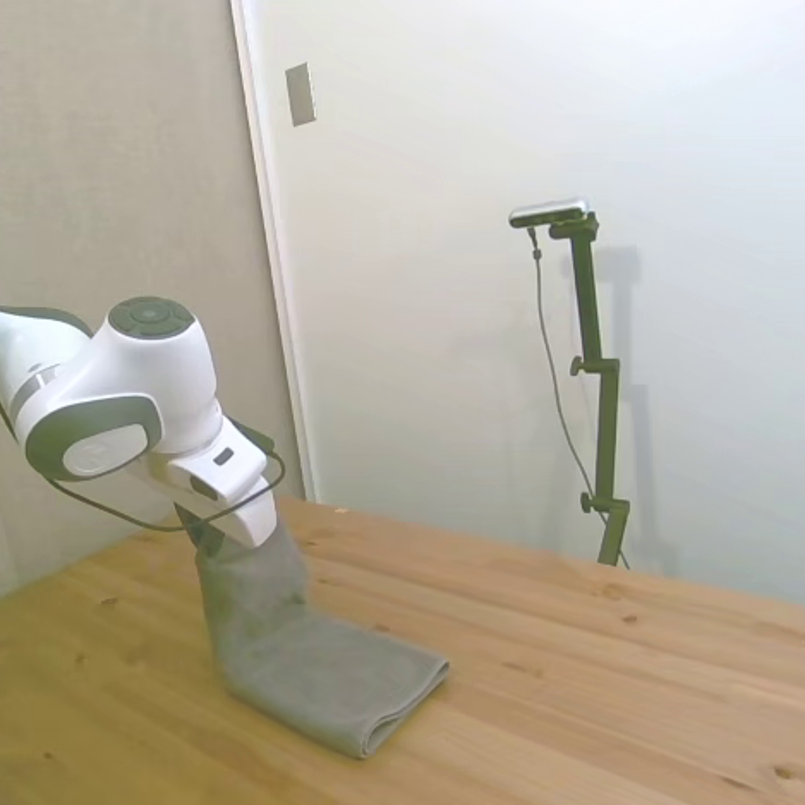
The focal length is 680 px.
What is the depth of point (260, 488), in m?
0.67
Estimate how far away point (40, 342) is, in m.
0.59
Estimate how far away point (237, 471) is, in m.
0.64
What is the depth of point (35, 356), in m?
0.58
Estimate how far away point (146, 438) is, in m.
0.58
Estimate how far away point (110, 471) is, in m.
0.57
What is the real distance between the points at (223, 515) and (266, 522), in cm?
4.5
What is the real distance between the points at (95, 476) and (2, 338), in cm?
14.9
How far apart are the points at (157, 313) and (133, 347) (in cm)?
4.1
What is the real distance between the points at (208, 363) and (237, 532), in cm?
19.4
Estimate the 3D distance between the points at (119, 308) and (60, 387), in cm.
8.2
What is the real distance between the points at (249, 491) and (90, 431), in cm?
17.6
